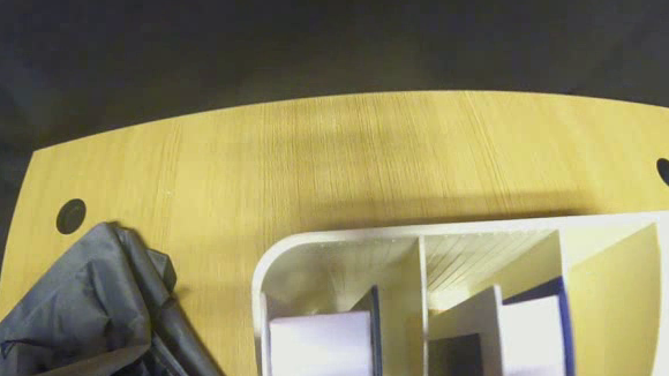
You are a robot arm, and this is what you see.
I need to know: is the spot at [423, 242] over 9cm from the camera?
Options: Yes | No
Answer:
Yes
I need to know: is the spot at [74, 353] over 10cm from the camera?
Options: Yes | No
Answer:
Yes
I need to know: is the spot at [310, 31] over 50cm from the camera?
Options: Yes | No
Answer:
No
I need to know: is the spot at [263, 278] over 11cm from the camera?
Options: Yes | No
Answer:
Yes
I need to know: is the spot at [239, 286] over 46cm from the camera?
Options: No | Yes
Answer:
No
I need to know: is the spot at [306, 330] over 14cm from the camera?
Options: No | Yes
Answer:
No
